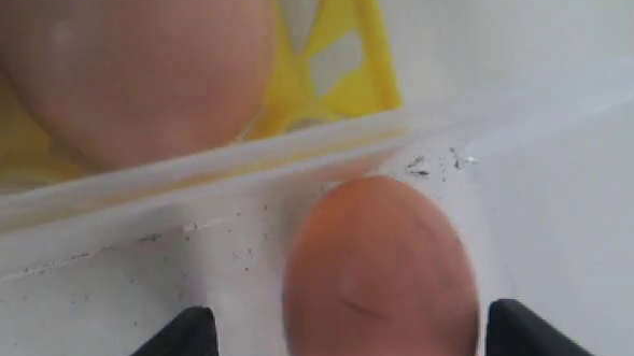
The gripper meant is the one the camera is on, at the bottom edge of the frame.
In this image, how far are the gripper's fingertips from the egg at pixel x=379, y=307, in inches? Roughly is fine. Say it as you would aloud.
one inch
